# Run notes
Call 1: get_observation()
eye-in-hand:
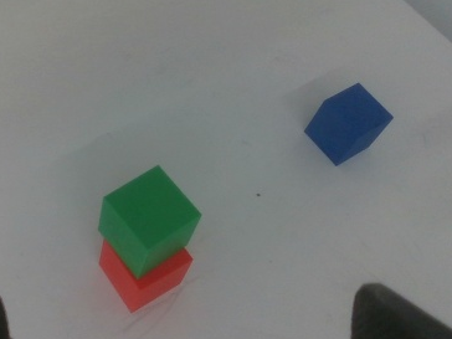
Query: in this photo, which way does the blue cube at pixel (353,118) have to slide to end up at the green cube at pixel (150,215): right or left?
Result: left
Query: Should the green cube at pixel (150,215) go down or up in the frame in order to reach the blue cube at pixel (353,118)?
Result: up
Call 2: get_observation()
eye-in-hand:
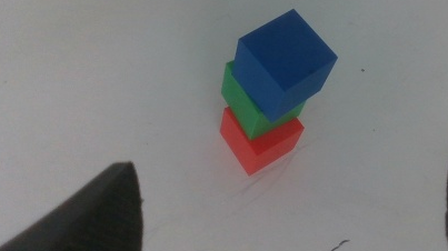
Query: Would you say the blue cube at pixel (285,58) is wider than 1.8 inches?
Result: yes
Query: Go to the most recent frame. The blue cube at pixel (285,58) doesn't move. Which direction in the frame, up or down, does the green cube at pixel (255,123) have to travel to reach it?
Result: up
